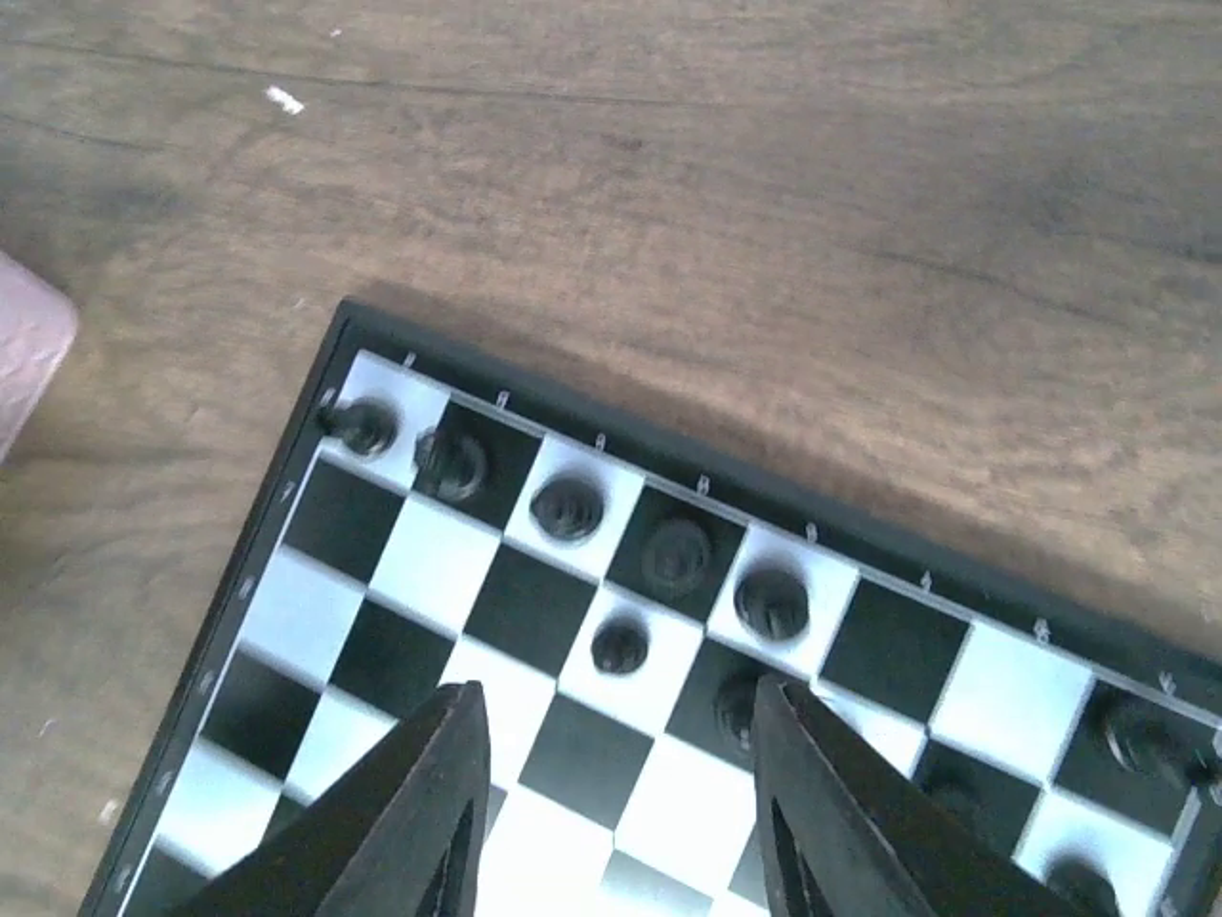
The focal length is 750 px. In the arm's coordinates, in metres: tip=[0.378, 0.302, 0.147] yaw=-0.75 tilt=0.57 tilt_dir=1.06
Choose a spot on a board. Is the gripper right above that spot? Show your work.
Board: at (379, 583)
Going straight down, the gripper lands at: (678, 627)
Gap right in the image ≈ -0.089 m
Gap up in the image ≈ 0.010 m
Image right, in the arm's axes = (cos(yaw), sin(yaw)) = (cos(-0.75), sin(-0.75)) = (0.732, -0.682)
Image up, in the arm's axes = (-sin(yaw), cos(yaw)) = (0.682, 0.732)
Move = gap right × image right + gap up × image up = -0.089 × (0.732, -0.682) + 0.010 × (0.682, 0.732) = (-0.058, 0.068) m
New position = tip + move = (0.378, 0.302) + (-0.058, 0.068) = (0.320, 0.370) m
Distance to move = √((-0.058)² + 0.068²) = 0.089 m
Lined up (within 0.02 m)? 0.089 ≥ 0.02, so no
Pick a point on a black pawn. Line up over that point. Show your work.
Black pawn: at (770, 597)
Going straight down, the gripper lands at: (678, 627)
Gap right in the image ≈ 0.025 m
Gap up in the image ≈ 0.008 m
Image right, in the arm's axes = (cos(yaw), sin(yaw)) = (cos(-0.75), sin(-0.75)) = (0.732, -0.682)
Image up, in the arm's axes = (-sin(yaw), cos(yaw)) = (0.682, 0.732)
Move = gap right × image right + gap up × image up = 0.025 × (0.732, -0.682) + 0.008 × (0.682, 0.732) = (0.024, -0.011) m
New position = tip + move = (0.378, 0.302) + (0.024, -0.011) = (0.402, 0.291) m
Distance to move = √(0.024² + (-0.011)²) = 0.026 m
Lined up before moving (within 0.02 m)? 0.026 ≥ 0.02, so no
